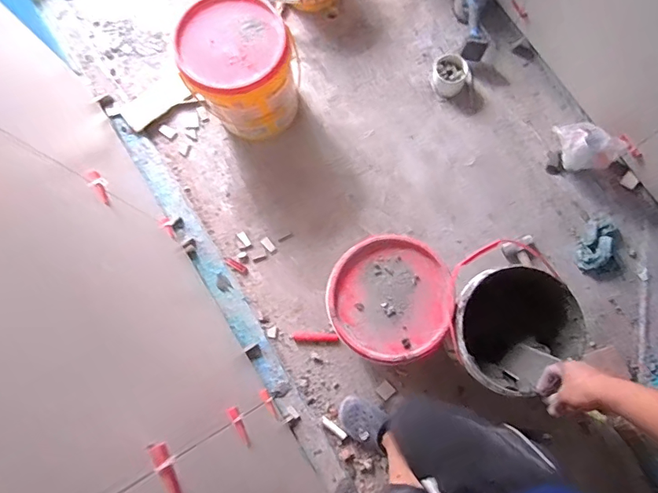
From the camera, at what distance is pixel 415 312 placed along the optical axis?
1096 mm

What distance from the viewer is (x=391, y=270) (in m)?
1.125

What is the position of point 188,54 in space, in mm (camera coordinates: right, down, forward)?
(-378, -523, 1273)

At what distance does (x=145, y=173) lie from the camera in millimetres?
1553

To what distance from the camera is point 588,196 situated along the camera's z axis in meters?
1.458

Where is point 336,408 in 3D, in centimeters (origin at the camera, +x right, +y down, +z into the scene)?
(2.4, 48.2, 134.1)

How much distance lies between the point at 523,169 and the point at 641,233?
447mm

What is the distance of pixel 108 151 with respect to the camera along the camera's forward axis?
54.39 inches

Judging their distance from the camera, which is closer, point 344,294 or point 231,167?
point 344,294

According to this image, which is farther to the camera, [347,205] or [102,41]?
[102,41]

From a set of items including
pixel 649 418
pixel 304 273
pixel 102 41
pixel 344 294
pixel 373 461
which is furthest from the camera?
pixel 102 41

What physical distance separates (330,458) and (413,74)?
129.9 centimetres

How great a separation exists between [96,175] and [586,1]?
1.396 m

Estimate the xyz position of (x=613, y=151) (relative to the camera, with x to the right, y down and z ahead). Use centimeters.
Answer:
(87.8, -29.5, 130.3)

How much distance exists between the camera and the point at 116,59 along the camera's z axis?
1.698 m

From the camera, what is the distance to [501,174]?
1488 mm

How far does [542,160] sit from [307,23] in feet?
3.223

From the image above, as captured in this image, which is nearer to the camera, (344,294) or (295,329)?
(344,294)

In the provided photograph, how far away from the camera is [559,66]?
4.810 ft

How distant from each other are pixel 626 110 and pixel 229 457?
4.795ft

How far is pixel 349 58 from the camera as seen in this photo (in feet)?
5.375

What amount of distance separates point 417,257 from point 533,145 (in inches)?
28.70

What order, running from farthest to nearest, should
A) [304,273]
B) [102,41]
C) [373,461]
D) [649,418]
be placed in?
[102,41] > [304,273] > [373,461] > [649,418]
